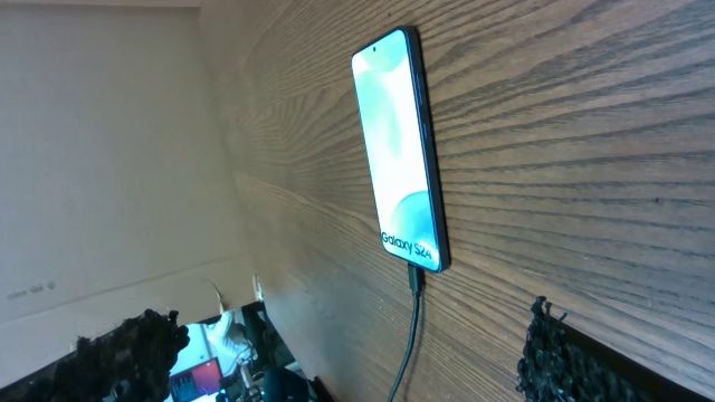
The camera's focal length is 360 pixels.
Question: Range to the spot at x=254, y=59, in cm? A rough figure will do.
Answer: 53 cm

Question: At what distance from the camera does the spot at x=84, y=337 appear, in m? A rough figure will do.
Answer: 0.82 m

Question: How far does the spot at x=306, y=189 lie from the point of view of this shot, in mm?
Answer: 455 mm

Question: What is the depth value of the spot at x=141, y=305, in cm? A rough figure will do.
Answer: 88 cm

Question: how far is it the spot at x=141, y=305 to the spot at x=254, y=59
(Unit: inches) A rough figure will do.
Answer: 27 in

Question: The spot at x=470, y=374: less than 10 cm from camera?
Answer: no

